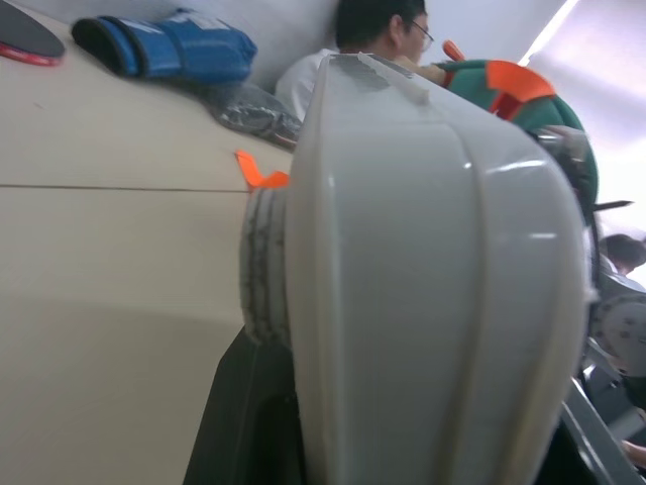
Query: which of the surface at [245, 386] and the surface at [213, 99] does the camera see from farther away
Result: The surface at [213, 99].
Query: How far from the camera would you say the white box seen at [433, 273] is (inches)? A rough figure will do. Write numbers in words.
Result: Two inches.
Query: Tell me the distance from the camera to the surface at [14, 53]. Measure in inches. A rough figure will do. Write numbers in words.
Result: Fourteen inches.
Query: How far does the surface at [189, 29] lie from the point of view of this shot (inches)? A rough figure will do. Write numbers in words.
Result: Twenty-two inches.
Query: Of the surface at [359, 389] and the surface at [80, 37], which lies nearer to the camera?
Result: The surface at [359, 389].
